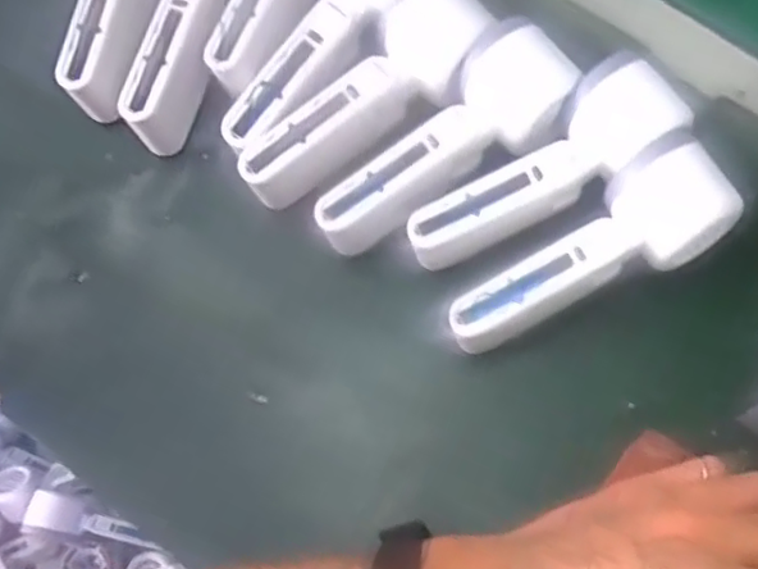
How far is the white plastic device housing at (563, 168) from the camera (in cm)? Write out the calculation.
Endpoints: (413, 252), (669, 83)
Real span ≈ 16.8 cm
Span in the image = √((669 − 413)² + (252 − 83)²) = 307 px
Focal length ≈ 740 px
Distance = focal length × real span / span in the image = 740 × 16.8 / 307 = 40.5 cm
